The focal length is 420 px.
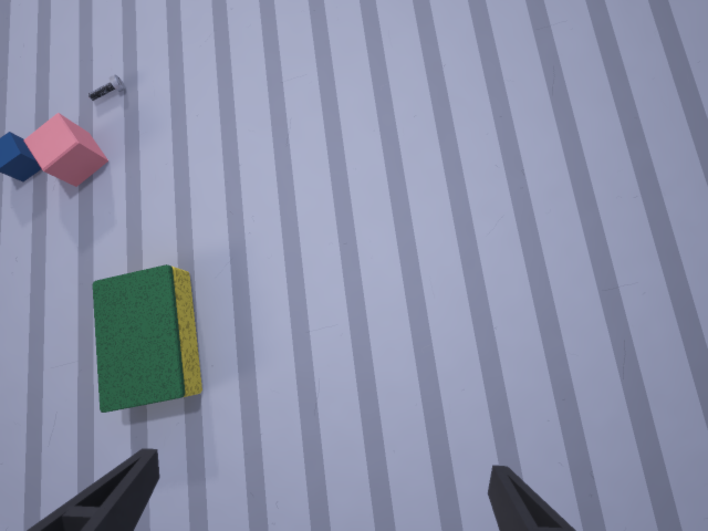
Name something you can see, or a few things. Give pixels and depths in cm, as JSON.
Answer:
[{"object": "sponge", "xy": [145, 337], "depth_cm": 33.9}, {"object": "cube", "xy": [65, 151], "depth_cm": 37.6}, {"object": "bolt", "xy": [107, 87], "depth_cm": 41.9}, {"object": "block", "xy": [17, 158], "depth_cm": 39.9}]

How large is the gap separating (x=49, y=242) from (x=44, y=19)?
0.843ft

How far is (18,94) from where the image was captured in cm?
44.6

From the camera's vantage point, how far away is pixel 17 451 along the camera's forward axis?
1.221 feet

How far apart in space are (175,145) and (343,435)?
0.311 metres

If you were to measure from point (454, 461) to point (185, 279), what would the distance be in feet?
0.881

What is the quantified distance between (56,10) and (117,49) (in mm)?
97

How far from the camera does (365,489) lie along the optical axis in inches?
12.90

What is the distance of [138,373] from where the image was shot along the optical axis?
334mm

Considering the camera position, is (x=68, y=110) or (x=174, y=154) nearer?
(x=174, y=154)

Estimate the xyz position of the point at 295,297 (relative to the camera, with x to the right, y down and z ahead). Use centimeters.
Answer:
(-5.0, 2.7, 36.4)

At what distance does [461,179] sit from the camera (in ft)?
1.192

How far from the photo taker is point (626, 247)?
1.098 ft

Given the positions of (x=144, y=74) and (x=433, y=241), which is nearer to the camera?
(x=433, y=241)

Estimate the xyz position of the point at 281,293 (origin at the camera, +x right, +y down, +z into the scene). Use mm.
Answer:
(-63, 25, 366)

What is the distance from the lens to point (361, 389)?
34.2cm

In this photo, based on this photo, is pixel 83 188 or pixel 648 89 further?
pixel 83 188

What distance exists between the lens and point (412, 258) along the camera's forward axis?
1.169 feet
